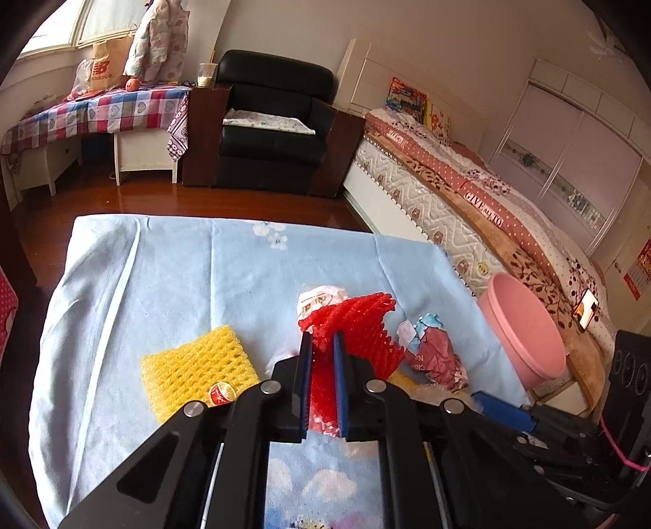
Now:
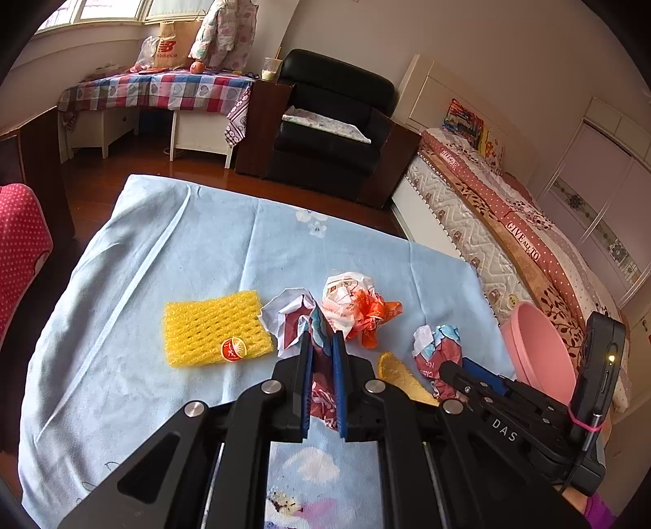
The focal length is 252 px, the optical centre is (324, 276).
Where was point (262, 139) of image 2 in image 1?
[206, 148]
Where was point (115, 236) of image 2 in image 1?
[73, 292]
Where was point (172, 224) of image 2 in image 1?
[128, 265]
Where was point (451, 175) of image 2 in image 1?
[400, 154]
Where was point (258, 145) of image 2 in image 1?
[202, 155]
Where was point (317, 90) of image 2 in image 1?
[255, 89]
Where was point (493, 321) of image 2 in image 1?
[470, 299]
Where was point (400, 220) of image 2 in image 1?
[355, 206]
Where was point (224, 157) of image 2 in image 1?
[170, 172]
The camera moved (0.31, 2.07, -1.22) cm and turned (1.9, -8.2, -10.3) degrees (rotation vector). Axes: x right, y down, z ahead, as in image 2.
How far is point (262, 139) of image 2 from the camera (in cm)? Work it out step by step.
Same point in image 1: (206, 148)
Lens distortion: too large to triangulate
Depth by eye ≈ 110.2 cm
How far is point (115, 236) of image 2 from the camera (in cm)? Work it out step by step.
Same point in image 1: (73, 292)
Lens distortion: too large to triangulate
Depth by eye ≈ 18.2 cm
